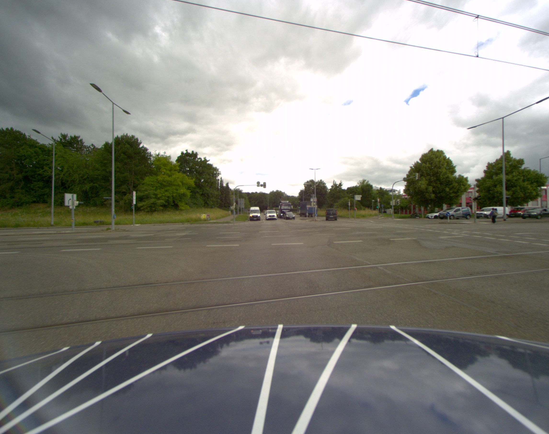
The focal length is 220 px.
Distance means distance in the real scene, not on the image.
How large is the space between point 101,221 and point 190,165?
30.6m

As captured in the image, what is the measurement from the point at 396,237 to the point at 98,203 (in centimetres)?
4795

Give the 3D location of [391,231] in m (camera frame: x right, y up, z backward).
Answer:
(11.88, -1.47, -21.83)

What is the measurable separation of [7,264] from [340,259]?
40.4 feet

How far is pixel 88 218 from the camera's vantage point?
105 ft

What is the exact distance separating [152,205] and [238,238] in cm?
3424

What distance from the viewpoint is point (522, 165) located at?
125 ft

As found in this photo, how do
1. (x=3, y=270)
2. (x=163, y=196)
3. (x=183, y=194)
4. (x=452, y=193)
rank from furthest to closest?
(x=183, y=194), (x=163, y=196), (x=452, y=193), (x=3, y=270)

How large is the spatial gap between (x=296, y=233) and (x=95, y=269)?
54.9 feet

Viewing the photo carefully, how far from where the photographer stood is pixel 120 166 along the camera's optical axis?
4038cm

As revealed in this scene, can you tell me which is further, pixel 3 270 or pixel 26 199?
pixel 26 199

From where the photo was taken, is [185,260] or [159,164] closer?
[185,260]

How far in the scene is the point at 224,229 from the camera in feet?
72.3

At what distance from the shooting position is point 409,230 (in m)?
22.1

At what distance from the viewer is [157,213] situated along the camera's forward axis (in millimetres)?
42203

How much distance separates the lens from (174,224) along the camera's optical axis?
2913 cm

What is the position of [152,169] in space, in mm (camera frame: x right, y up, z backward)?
(-26629, 10374, -48389)

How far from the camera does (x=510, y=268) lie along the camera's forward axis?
705cm

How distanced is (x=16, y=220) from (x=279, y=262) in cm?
4045

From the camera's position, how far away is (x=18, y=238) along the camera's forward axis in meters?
16.7

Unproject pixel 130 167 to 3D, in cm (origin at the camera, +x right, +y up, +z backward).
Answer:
(-2649, 920, -4108)

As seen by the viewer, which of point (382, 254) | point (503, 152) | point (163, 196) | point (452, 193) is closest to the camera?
point (382, 254)

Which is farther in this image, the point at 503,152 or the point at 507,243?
the point at 503,152
